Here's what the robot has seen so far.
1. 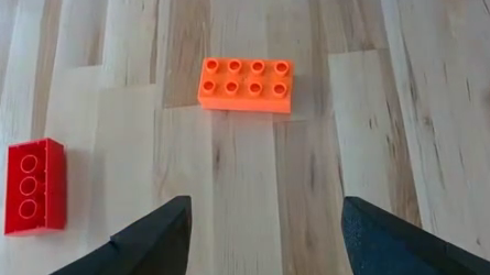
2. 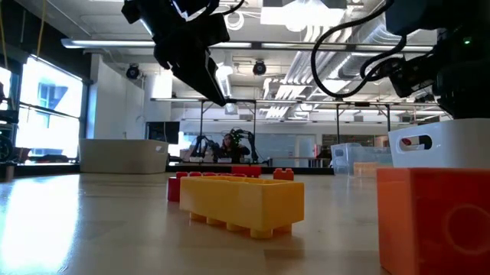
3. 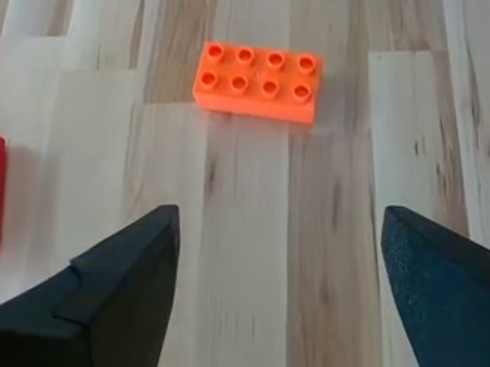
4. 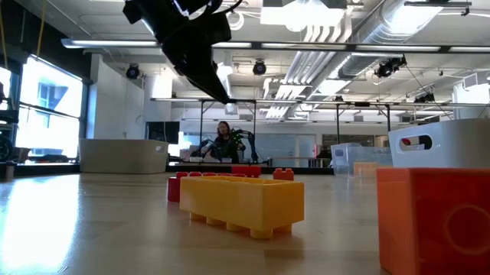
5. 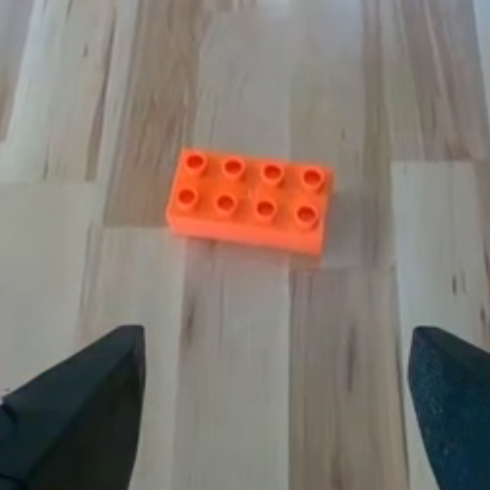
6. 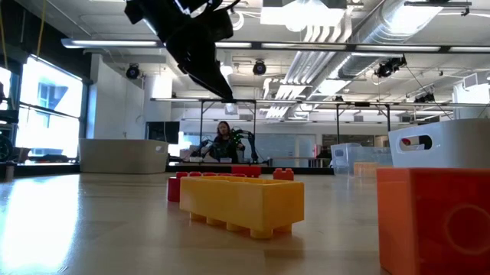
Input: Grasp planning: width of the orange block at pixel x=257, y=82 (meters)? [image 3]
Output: The real-world width of the orange block at pixel x=257, y=82 is close to 0.035 m.
